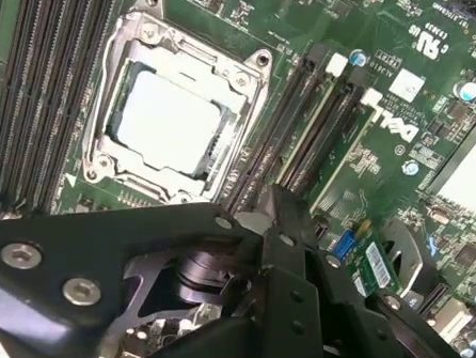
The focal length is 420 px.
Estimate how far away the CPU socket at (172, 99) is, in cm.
21.5
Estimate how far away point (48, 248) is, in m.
0.079
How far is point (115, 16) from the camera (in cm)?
19.1
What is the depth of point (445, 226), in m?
0.236
